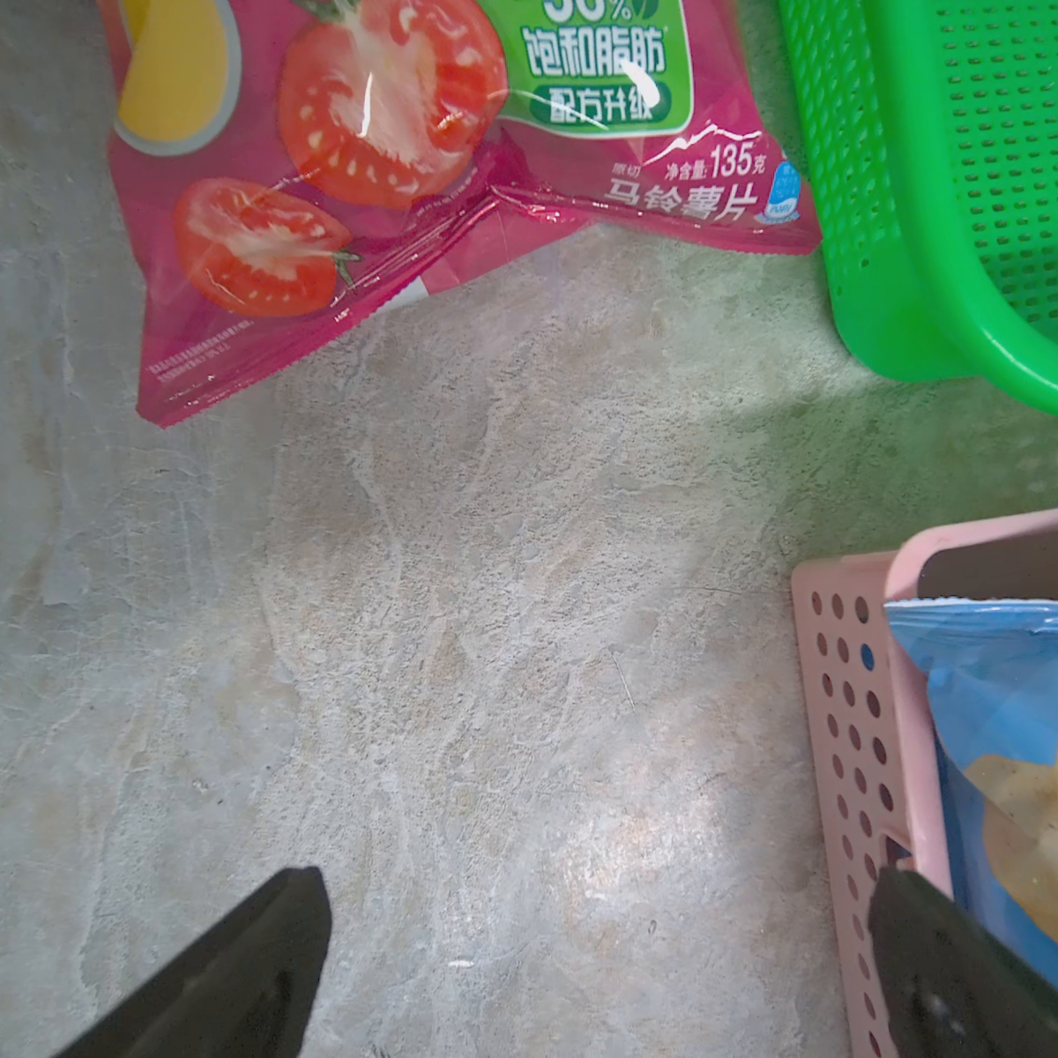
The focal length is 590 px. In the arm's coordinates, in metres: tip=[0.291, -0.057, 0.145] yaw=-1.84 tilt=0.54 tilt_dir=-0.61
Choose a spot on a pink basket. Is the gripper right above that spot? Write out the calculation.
Pink basket: at (863, 773)
Spot straight below the gripper: (535, 706)
Error right in the image ≈ 0.107 m
Error up in the image ≈ -0.017 m
Image right, in the arm's axes = (cos(yaw), sin(yaw)) = (cos(-1.84), sin(-1.84)) = (-0.266, -0.964)
Image up, in the arm's axes = (-sin(yaw), cos(yaw)) = (0.964, -0.266)
Move = error right * image right + error up * image up = 0.107 * (-0.266, -0.964) + (-0.017) * (0.964, -0.266) = (-0.045, -0.099) m
Target = tip + move = (0.291, -0.057) + (-0.045, -0.099) = (0.246, -0.156) m
Length of the move = sqrt((-0.045)^2 + (-0.099)^2) = 0.109 m
Lined up (within 0.02 m)? 0.109 >= 0.02, so no
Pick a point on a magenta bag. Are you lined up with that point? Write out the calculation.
Magenta bag: at (352, 152)
Spot straight below the gripper: (535, 706)
Error right in the image ≈ -0.050 m
Error up in the image ≈ 0.140 m
Image right, in the arm's axes = (cos(yaw), sin(yaw)) = (cos(-1.84), sin(-1.84)) = (-0.266, -0.964)
Image up, in the arm's axes = (-sin(yaw), cos(yaw)) = (0.964, -0.266)
Move = error right * image right + error up * image up = -0.050 * (-0.266, -0.964) + 0.140 * (0.964, -0.266) = (0.148, 0.011) m
Target = tip + move = (0.291, -0.057) + (0.148, 0.011) = (0.439, -0.046) m
Length of the move = sqrt(0.148^2 + 0.011^2) = 0.148 m
Lined up (within 0.02 m)? 0.148 >= 0.02, so no
